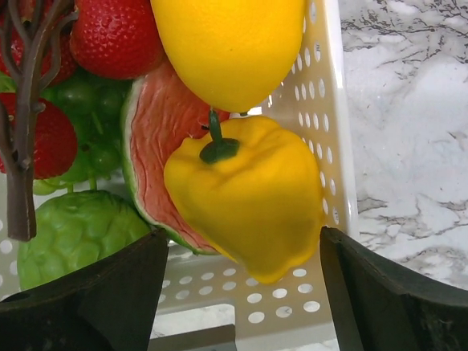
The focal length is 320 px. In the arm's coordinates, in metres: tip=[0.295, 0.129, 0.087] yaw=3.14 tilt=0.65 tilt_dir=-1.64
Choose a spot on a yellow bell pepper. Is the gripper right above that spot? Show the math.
Yellow bell pepper: at (246, 189)
Spot straight below the gripper: (244, 236)
Gap right in the image ≈ 0.001 m
Gap up in the image ≈ 0.023 m
Image right, in the arm's axes = (cos(yaw), sin(yaw)) = (cos(3.14), sin(3.14)) = (-1.000, 0.002)
Image up, in the arm's axes = (-sin(yaw), cos(yaw)) = (-0.002, -1.000)
Move = gap right × image right + gap up × image up = 0.001 × (-1.000, 0.002) + 0.023 × (-0.002, -1.000) = (-0.001, -0.023) m
Target = tip + move = (0.295, 0.129) + (-0.001, -0.023) = (0.294, 0.106) m
Length of the move = √((-0.001)² + (-0.023)²) = 0.023 m
Lined up (within 0.02 m)? 0.023 ≥ 0.02, so no
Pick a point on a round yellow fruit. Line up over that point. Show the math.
Round yellow fruit: at (232, 50)
Spot straight below the gripper: (244, 236)
Gap right in the image ≈ -0.003 m
Gap up in the image ≈ 0.080 m
Image right, in the arm's axes = (cos(yaw), sin(yaw)) = (cos(3.14), sin(3.14)) = (-1.000, 0.002)
Image up, in the arm's axes = (-sin(yaw), cos(yaw)) = (-0.002, -1.000)
Move = gap right × image right + gap up × image up = -0.003 × (-1.000, 0.002) + 0.080 × (-0.002, -1.000) = (0.003, -0.080) m
Target = tip + move = (0.295, 0.129) + (0.003, -0.080) = (0.298, 0.049) m
Length of the move = √(0.003² + (-0.080)²) = 0.080 m
Lined up to begin with (within 0.02 m)? 0.080 ≥ 0.02, so no
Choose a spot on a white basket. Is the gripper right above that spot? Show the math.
White basket: at (308, 104)
Spot straight below the gripper: (244, 236)
Gap right in the image ≈ 0.033 m
Gap up in the image ≈ 0.061 m
Image right, in the arm's axes = (cos(yaw), sin(yaw)) = (cos(3.14), sin(3.14)) = (-1.000, 0.002)
Image up, in the arm's axes = (-sin(yaw), cos(yaw)) = (-0.002, -1.000)
Move = gap right × image right + gap up × image up = 0.033 × (-1.000, 0.002) + 0.061 × (-0.002, -1.000) = (-0.033, -0.061) m
Target = tip + move = (0.295, 0.129) + (-0.033, -0.061) = (0.262, 0.068) m
Length of the move = √((-0.033)² + (-0.061)²) = 0.069 m
Lined up (within 0.02 m)? 0.069 ≥ 0.02, so no
